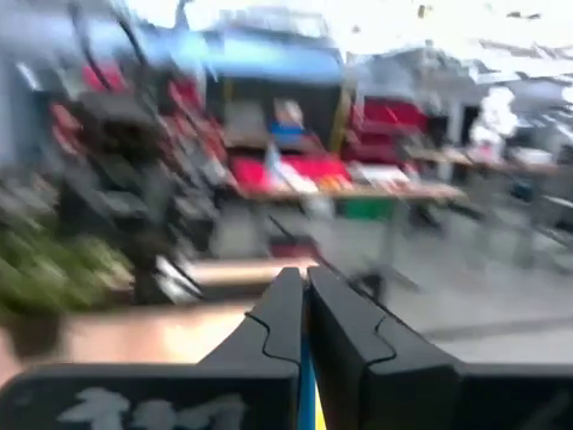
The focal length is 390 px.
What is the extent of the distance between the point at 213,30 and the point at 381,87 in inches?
77.72

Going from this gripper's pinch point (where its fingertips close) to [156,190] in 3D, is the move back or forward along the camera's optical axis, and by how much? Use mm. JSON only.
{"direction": "forward", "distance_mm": 208}

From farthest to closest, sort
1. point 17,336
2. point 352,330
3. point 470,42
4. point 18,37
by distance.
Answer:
point 470,42
point 18,37
point 17,336
point 352,330

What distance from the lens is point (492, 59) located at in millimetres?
4445

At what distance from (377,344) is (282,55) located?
175.98 inches

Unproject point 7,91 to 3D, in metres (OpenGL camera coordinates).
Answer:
(-3.019, 1.338, -3.960)

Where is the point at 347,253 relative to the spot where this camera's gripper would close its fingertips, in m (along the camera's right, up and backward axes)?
(0.543, -0.331, -3.388)

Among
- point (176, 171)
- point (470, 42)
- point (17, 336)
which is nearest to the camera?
point (176, 171)

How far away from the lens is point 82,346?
1.665 ft

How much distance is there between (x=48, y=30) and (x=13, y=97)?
813mm

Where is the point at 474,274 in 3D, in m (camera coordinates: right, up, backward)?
(1.651, -0.522, -3.468)

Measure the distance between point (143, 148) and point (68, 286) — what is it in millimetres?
206

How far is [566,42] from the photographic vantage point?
4.265 m

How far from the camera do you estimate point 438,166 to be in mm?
4056

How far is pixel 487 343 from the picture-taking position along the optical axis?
7.580 feet

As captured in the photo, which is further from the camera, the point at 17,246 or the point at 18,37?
the point at 18,37

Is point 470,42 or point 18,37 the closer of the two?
point 18,37

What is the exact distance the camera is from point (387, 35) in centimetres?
434.7

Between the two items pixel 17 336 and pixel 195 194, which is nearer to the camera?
pixel 195 194

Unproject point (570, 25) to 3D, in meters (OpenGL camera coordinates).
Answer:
(3.013, 2.015, -4.242)

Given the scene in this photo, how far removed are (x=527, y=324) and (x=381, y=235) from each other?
1.695m

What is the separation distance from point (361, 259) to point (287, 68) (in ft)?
7.377

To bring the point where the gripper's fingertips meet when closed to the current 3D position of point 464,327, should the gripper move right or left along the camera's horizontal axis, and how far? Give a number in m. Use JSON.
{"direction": "right", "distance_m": 1.119}

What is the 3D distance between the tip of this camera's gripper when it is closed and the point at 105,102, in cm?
31.3

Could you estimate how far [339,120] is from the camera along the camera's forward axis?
4.437m

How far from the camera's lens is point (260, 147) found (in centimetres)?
373.1

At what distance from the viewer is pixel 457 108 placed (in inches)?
179.31
